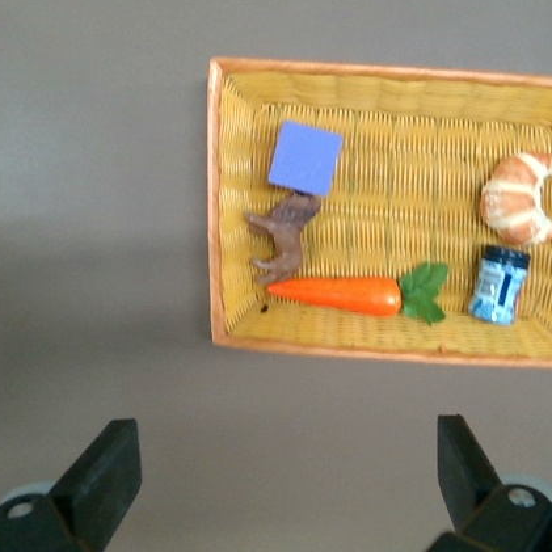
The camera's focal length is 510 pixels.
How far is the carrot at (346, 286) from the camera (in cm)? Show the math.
True size: about 16.5 cm
Endpoints: (282, 281), (437, 293)
Size in the image = sqrt((437 - 282)^2 + (293 - 281)^2) = 155 px
Distance = focal length * true size / size in the image = 510 * 16.5 / 155 = 54.3 cm
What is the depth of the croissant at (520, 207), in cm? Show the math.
True size: about 9.3 cm
Endpoints: (519, 154), (521, 244)
Size in the image = sqrt((521 - 519)^2 + (244 - 154)^2) = 90 px
Distance = focal length * true size / size in the image = 510 * 9.3 / 90 = 52.7 cm
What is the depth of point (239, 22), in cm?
53.9
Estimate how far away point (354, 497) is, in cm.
59.9
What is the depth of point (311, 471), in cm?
59.5
